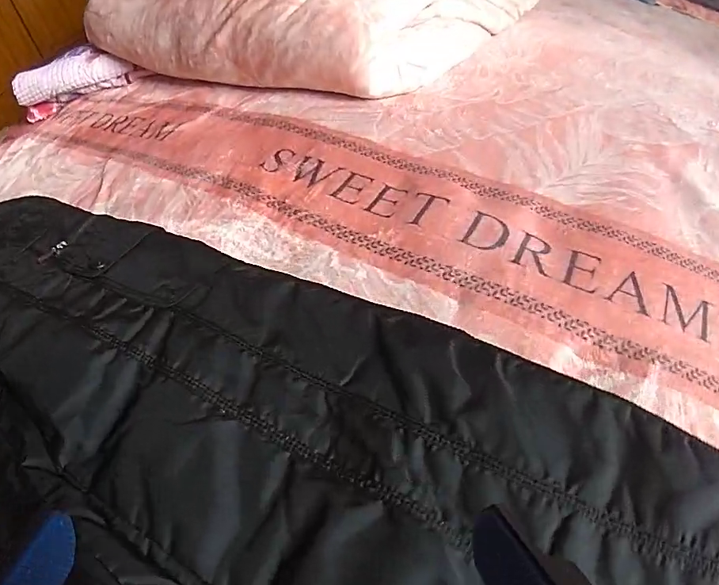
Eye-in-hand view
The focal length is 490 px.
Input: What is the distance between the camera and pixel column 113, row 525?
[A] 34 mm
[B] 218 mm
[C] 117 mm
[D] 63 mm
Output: B
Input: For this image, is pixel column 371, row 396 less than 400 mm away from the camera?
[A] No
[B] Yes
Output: B
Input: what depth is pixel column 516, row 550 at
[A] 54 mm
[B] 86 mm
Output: B
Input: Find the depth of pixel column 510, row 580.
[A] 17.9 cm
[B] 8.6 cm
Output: B
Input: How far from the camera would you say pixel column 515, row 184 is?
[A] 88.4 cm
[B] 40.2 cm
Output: B
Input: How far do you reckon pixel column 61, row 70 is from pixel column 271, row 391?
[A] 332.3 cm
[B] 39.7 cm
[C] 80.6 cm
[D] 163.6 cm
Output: C
